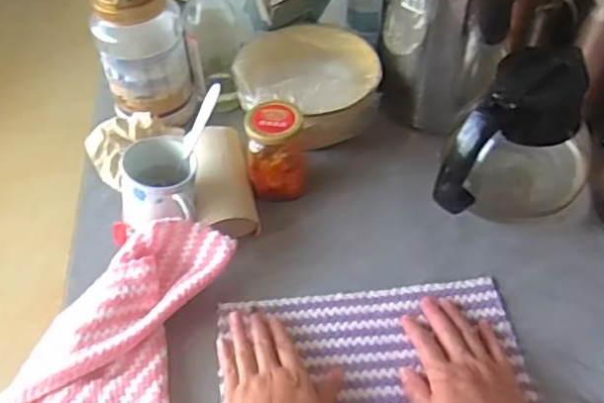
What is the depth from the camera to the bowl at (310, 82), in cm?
75.9
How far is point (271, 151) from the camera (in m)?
0.67
